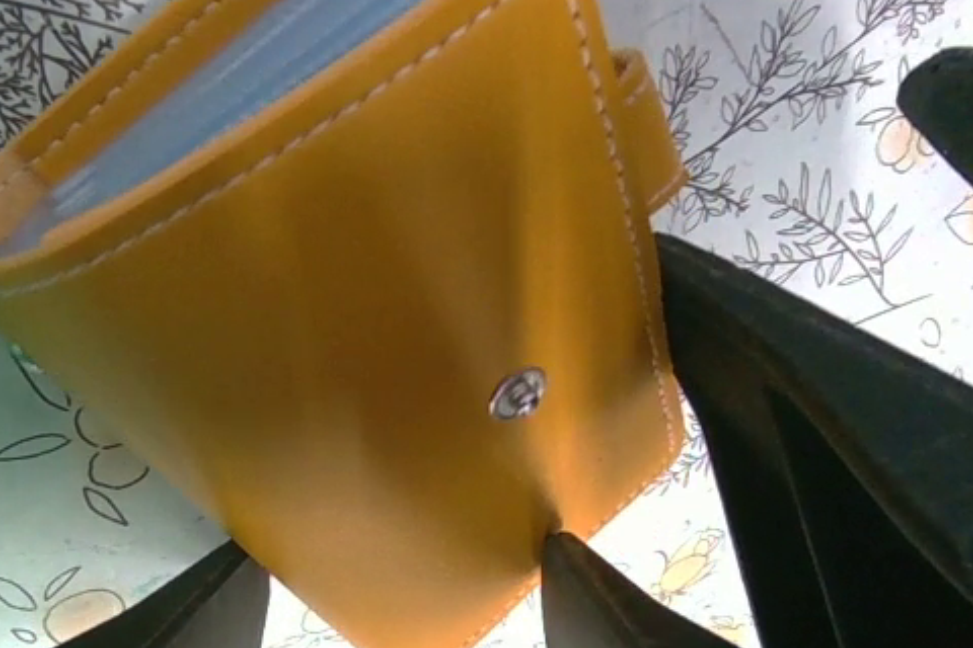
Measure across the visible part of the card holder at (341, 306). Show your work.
Actual span ≈ 9.8 cm
Edge pixels: (165, 10), (620, 507)
Span in pixels = √((620 − 165)² + (507 − 10)²) = 674 px
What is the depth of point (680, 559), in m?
0.20
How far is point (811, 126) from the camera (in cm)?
15.3
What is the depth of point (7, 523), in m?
0.13
